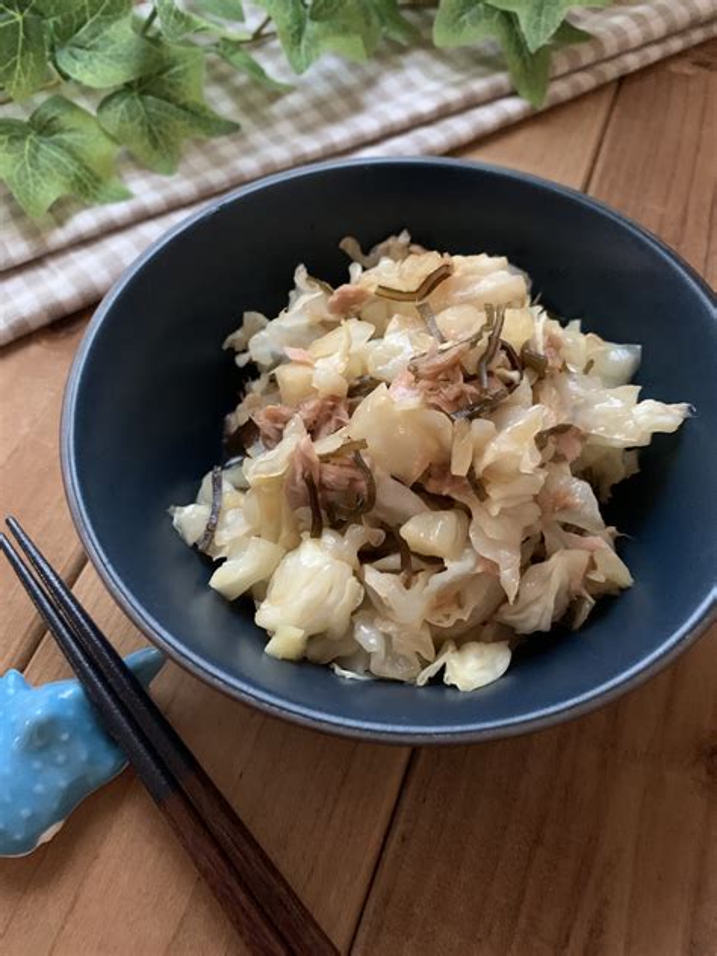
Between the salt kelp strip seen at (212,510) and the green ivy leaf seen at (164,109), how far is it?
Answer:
15.0cm
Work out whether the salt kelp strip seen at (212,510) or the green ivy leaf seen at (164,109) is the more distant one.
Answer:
The green ivy leaf
